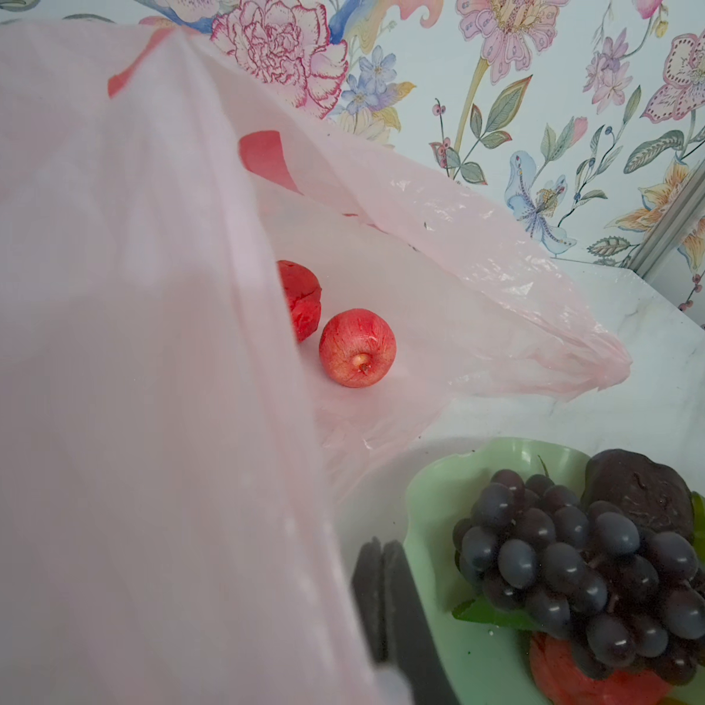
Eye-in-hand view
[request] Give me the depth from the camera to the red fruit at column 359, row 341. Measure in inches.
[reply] 11.9 in
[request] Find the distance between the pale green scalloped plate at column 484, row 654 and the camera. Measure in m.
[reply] 0.219 m
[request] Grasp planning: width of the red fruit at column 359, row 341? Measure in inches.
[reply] 2.4 in
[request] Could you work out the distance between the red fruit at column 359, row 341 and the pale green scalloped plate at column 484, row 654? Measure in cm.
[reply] 19.7 cm
